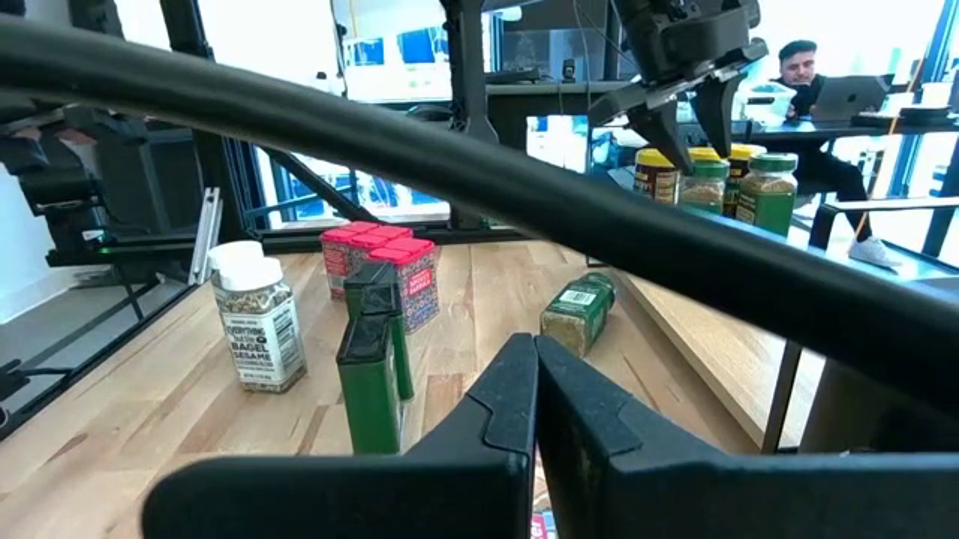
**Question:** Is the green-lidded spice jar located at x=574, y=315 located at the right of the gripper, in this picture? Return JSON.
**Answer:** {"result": true}

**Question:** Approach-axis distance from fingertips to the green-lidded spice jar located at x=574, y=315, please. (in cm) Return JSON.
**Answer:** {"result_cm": 29.4}

